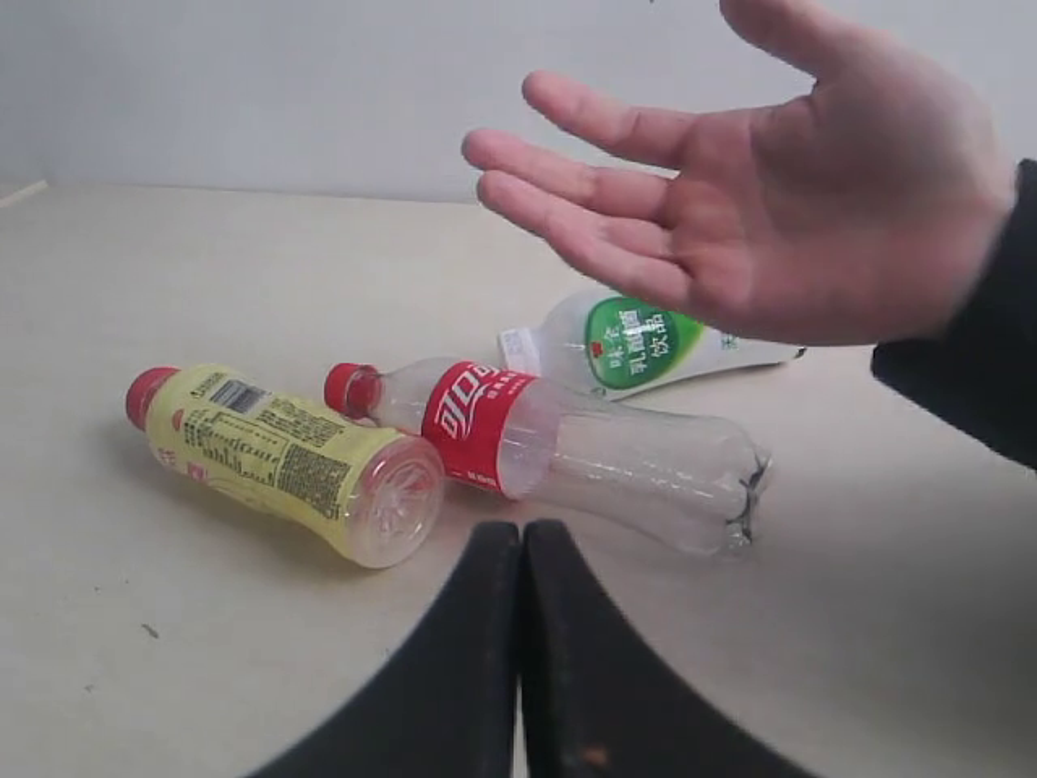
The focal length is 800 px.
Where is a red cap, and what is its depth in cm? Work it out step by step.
Position in the image: (148, 391)
Edges: (130, 419), (160, 368)
Span in the image = sqrt((160 - 130)^2 + (419 - 368)^2) = 59 px
Real span: about 3.4 cm
Distance = focal length * real span / span in the image = 800 * 3.4 / 59 = 46.1 cm
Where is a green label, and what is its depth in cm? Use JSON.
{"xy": [640, 344], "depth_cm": 43.4}
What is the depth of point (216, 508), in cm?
43.9
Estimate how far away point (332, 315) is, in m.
0.606
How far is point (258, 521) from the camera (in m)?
0.426
